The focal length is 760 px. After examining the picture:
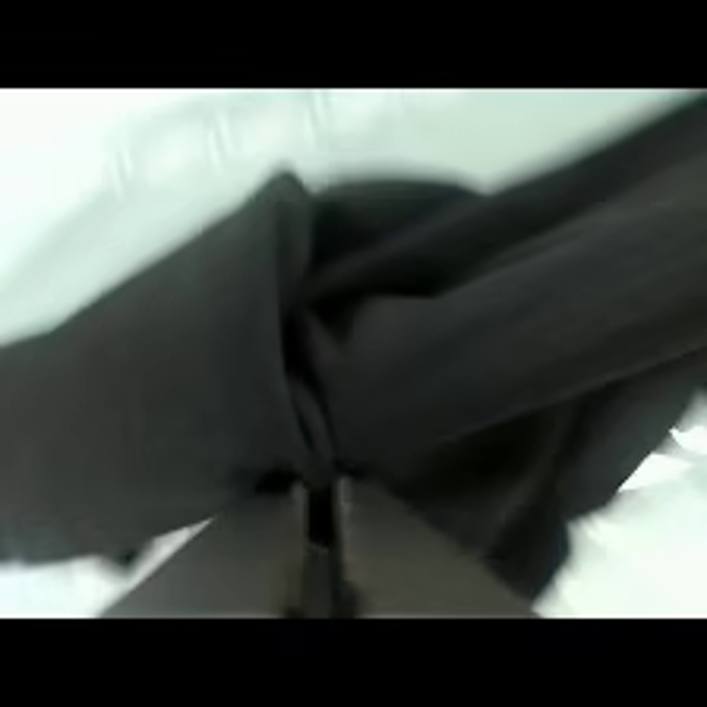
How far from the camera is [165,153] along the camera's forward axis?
0.258 metres

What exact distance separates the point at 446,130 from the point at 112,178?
0.122m

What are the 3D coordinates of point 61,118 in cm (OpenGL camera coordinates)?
(-8.8, 8.1, -24.8)

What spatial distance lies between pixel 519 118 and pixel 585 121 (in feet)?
0.092

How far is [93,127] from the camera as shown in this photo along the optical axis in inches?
9.87

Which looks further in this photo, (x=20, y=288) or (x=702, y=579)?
(x=702, y=579)

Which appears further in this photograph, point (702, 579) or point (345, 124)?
point (702, 579)

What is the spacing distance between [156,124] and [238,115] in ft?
0.092

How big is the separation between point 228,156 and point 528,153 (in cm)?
11.5

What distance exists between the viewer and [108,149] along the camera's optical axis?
25.4cm

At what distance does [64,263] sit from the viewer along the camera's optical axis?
0.848ft

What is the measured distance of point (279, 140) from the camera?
0.267 metres

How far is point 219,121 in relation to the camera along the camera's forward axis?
0.260 metres

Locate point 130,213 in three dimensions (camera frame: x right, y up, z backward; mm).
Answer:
(-68, 52, -260)

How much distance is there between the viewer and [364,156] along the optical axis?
0.902 feet

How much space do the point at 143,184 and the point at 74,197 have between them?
0.023m

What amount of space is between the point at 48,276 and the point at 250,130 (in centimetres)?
8.5

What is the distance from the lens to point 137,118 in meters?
0.253

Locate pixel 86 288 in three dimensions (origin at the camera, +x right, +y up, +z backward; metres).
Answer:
(-0.084, 0.027, -0.262)

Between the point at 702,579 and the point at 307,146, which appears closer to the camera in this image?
the point at 307,146

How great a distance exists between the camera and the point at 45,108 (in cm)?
24.6
